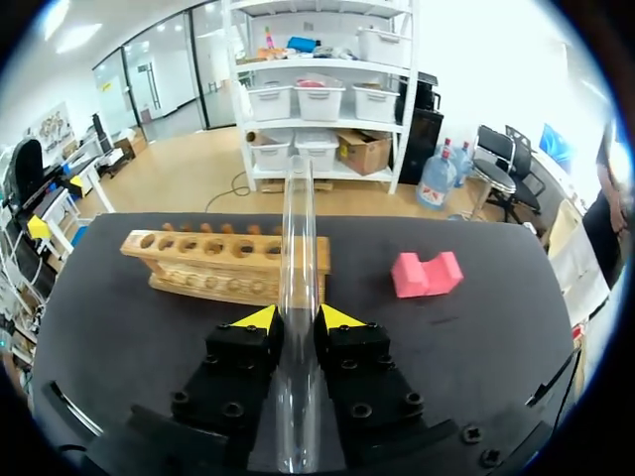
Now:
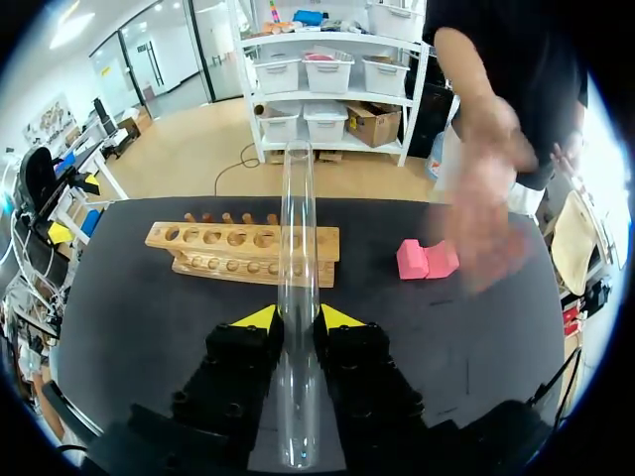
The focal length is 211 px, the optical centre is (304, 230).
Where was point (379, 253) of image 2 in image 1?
[372, 271]
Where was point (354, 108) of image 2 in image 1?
[345, 136]
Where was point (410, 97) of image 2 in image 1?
[400, 123]
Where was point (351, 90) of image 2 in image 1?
[342, 118]
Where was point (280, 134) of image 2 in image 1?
[271, 162]
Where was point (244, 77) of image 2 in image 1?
[238, 105]
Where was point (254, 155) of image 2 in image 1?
[245, 183]
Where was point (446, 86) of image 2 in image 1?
[435, 111]
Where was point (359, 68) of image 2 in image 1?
[350, 95]
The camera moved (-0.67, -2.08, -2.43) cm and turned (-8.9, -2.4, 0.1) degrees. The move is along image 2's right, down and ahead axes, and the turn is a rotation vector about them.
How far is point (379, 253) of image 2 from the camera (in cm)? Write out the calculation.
Same point in image 1: (372, 271)
Lens distortion: small
Without the rotation = (372, 271) rotated by (8.9, 2.4, -0.1) degrees = (381, 238)
Parallax in y = 238 - 253 = -15 px
Pixels from centre = 238 - 230 = 8 px
Depth = (focal length · move down - pixels from centre · move ahead) / parallax = (211 · (-2.08) - 8 · (-2.43)) / (-15) = (-438.88 - (-19.44)) / (-15) = -419.44 / (-15) = 28.0 cm
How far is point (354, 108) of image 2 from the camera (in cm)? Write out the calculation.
Same point in image 1: (345, 136)
Lens distortion: too large to triangulate
Estimated depth ≈ 125.2 cm
